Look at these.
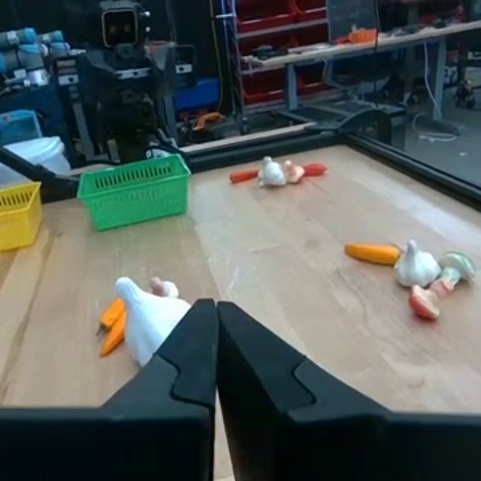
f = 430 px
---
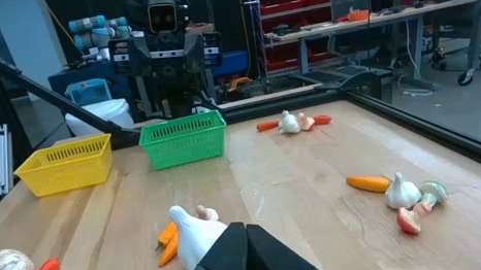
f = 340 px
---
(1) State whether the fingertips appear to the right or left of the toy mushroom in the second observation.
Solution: left
